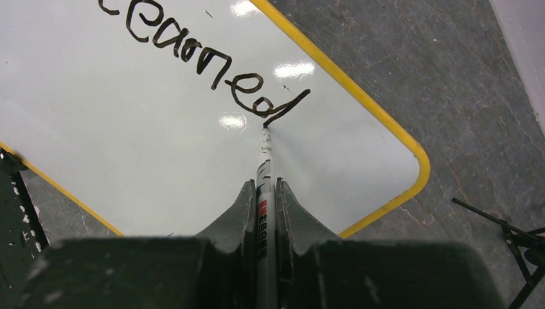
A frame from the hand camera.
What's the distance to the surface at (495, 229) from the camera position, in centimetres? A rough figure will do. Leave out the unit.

41

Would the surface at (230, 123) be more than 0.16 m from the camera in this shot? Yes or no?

yes

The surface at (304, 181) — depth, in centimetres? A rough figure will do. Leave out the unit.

20

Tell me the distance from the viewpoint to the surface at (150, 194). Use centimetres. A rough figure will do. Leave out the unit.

26

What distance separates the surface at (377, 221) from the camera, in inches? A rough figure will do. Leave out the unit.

15

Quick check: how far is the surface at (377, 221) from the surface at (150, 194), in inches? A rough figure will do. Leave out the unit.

11

